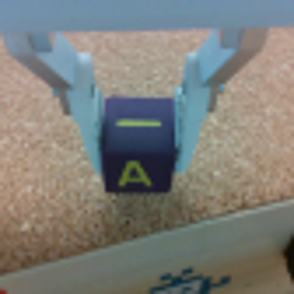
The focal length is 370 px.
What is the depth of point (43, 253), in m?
0.199
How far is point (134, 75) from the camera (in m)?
0.303
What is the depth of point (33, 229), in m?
0.210
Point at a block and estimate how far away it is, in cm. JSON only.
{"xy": [138, 148], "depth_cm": 18.2}
